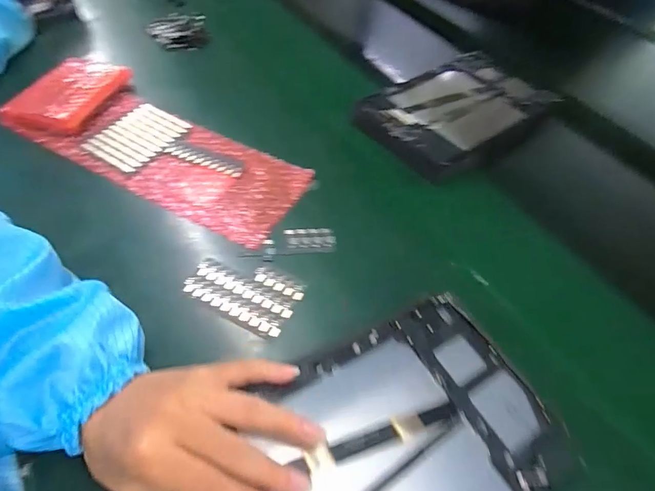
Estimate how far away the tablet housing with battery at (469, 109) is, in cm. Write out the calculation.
Opposite edges: (354, 123), (559, 98)
True size ~ 26.9 cm
Apparent size = sqrt((559 - 354)**2 + (123 - 98)**2) = 207 px
Focal length ~ 410 px
Depth = focal length * true size / apparent size = 410 * 26.9 / 207 = 53.3 cm
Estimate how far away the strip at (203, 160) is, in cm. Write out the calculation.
Opposite edges: (168, 145), (243, 171)
True size ~ 9.1 cm
Apparent size = sqrt((243 - 168)**2 + (171 - 145)**2) = 79 px
Depth = focal length * true size / apparent size = 410 * 9.1 / 79 = 47.2 cm
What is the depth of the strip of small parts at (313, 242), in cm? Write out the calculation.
Opposite edges: (285, 241), (336, 239)
True size ~ 5.2 cm
Apparent size = sqrt((336 - 285)**2 + (241 - 239)**2) = 51 px
Depth = focal length * true size / apparent size = 410 * 5.2 / 51 = 41.8 cm
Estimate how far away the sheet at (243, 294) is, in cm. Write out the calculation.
Opposite edges: (200, 262), (290, 316)
True size ~ 9.5 cm
Apparent size = sqrt((290 - 200)**2 + (316 - 262)**2) = 105 px
Depth = focal length * true size / apparent size = 410 * 9.5 / 105 = 37.1 cm
